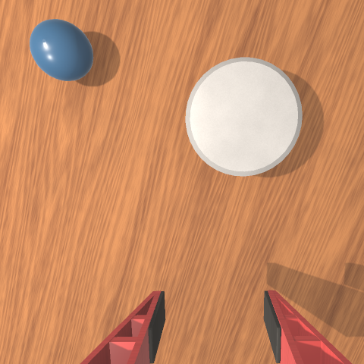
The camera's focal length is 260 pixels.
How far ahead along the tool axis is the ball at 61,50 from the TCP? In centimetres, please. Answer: 6.4 centimetres
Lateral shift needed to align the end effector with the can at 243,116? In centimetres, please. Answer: right by 2.1 centimetres
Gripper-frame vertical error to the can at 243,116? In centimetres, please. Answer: up by 10.7 centimetres
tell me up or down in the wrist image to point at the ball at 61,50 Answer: up
